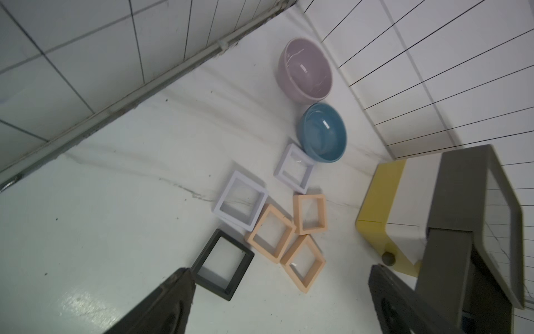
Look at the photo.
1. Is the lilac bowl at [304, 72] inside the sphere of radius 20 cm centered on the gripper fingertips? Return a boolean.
False
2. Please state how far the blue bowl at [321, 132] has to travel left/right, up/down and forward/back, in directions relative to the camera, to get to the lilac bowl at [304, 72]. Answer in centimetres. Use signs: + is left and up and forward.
[+4.1, +12.1, -1.8]
